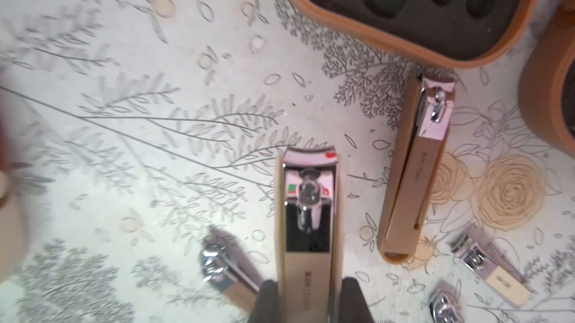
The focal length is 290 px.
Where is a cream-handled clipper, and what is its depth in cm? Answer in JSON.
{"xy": [308, 188], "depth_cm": 8.3}
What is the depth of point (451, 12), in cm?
12.2
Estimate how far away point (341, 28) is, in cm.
11.8
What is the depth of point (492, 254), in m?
0.161
